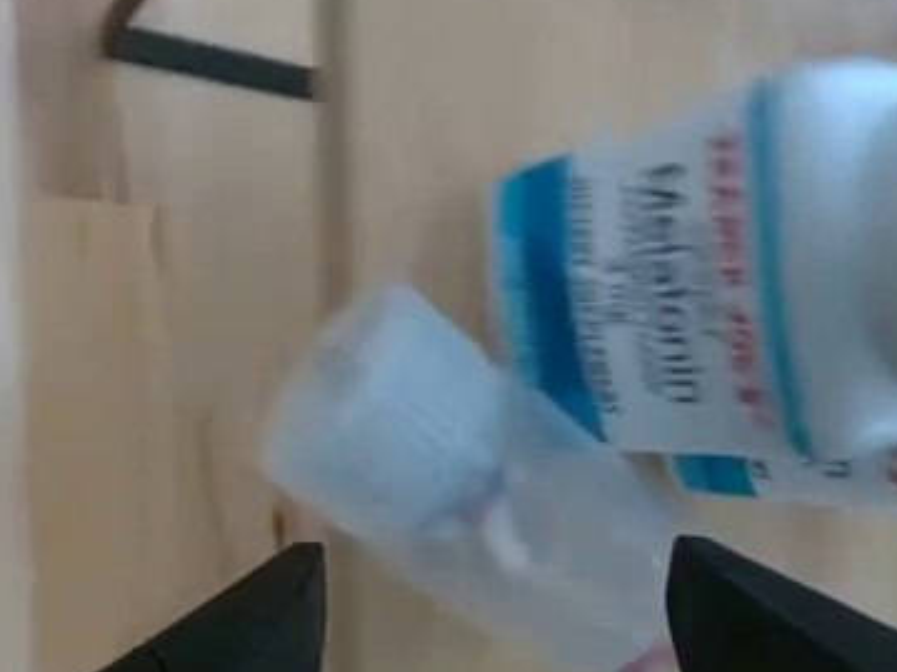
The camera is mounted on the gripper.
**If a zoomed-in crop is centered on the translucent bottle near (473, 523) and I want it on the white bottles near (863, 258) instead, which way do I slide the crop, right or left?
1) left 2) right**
2

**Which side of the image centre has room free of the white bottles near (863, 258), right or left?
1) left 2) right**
1

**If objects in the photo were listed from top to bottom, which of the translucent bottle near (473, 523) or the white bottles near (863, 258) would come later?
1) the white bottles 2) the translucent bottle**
2

